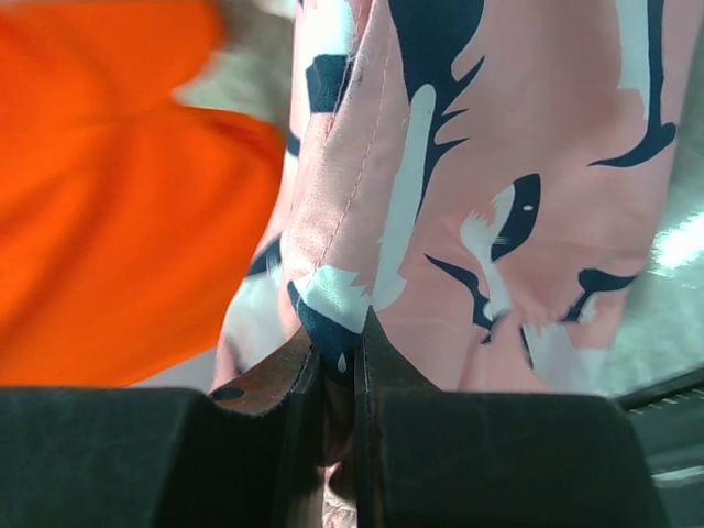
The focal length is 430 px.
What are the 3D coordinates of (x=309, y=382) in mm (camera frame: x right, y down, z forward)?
(-10, 23, 82)

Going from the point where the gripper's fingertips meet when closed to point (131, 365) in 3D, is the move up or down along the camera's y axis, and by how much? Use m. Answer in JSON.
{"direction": "down", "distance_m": 0.074}

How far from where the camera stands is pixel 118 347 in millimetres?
370

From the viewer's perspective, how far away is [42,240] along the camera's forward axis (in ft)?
1.06

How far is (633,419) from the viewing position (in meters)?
0.38

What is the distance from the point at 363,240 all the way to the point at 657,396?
37.7 cm

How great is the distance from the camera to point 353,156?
0.10 metres

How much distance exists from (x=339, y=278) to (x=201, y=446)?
7.1 cm

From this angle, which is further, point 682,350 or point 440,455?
point 682,350

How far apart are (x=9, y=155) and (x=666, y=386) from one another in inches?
21.51

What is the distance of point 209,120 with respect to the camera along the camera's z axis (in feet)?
1.47

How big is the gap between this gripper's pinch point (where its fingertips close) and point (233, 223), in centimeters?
33.2

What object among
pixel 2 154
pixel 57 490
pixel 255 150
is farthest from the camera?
pixel 255 150

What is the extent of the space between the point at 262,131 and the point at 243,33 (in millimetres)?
114

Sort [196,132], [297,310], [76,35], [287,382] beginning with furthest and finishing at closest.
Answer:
[196,132], [76,35], [297,310], [287,382]

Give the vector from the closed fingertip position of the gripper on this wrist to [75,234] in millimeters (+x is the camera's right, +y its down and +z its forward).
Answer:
(-224, -40, 195)

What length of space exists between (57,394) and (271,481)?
30 millimetres

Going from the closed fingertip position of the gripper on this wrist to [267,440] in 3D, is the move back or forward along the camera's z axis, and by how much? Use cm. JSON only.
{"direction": "back", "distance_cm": 10.3}

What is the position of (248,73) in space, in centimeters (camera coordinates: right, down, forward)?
(-13.5, -22.6, 51.5)

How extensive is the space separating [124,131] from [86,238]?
0.327ft

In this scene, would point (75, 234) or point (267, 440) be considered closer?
point (267, 440)

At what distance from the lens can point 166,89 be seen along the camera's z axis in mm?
408

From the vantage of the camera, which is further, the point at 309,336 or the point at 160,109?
the point at 160,109

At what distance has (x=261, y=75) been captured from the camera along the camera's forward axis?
0.50 m

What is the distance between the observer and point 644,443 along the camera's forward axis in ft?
1.25

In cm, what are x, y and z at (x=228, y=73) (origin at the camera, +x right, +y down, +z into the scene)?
(-16.6, -23.6, 53.7)

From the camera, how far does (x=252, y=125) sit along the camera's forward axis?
49.0cm
